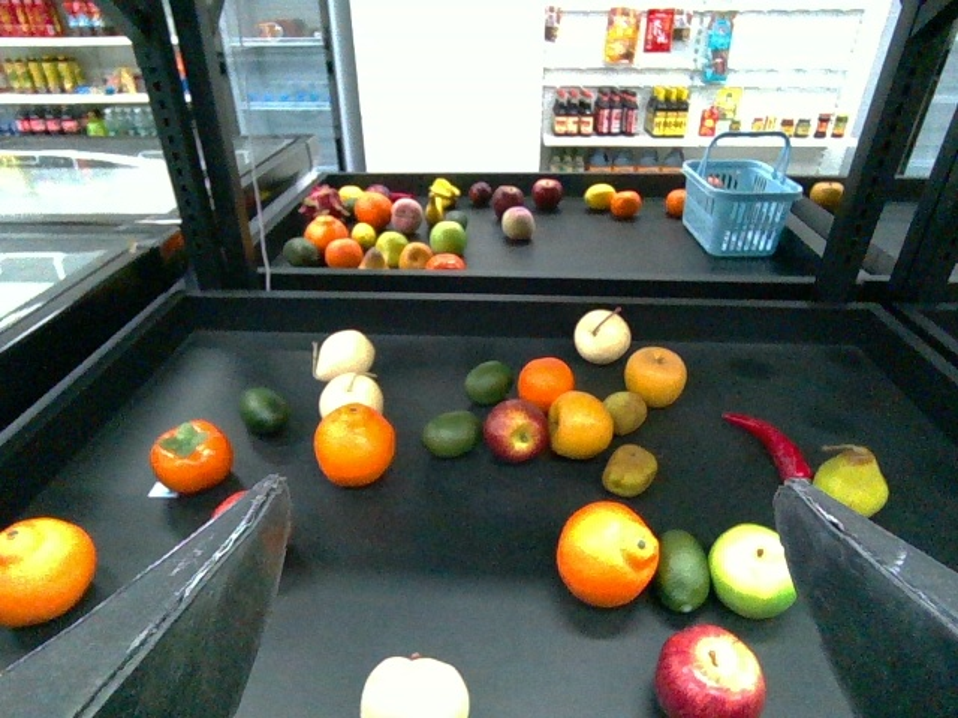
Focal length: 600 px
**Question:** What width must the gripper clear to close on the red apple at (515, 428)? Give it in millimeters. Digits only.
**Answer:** 81

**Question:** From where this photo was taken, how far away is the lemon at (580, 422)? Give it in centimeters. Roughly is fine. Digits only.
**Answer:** 74

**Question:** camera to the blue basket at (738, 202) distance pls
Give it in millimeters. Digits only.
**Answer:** 1368

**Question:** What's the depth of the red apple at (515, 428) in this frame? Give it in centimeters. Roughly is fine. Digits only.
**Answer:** 74

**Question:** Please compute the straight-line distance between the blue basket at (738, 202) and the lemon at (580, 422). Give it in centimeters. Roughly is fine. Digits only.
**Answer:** 90

